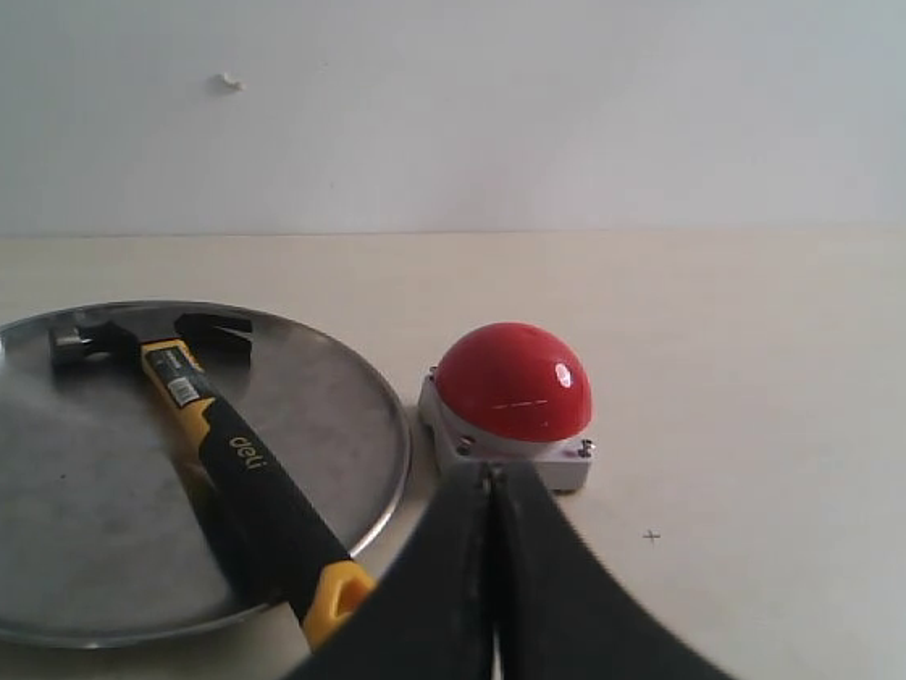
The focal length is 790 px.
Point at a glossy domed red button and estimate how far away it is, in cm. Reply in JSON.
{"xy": [509, 377], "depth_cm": 43.9}
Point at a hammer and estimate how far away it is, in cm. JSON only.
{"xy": [323, 585], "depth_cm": 31.0}
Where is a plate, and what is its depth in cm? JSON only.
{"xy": [97, 546], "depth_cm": 35.6}
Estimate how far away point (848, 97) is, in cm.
84.2
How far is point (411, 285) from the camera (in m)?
0.639
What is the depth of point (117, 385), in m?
0.455
